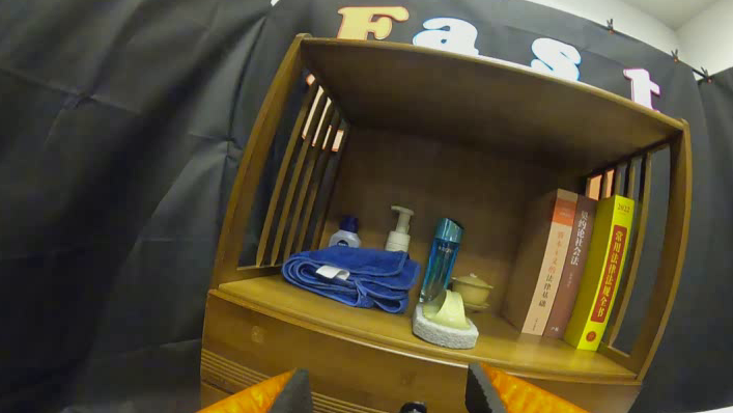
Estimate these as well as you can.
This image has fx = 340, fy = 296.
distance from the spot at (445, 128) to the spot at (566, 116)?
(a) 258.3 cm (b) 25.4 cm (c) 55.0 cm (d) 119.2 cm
b
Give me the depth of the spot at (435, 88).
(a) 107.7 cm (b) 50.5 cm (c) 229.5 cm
b
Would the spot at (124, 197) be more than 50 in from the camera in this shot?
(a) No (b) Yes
a
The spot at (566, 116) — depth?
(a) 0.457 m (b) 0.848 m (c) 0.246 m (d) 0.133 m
a
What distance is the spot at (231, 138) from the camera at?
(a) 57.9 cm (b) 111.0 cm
b
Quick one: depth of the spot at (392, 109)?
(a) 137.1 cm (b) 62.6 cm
b
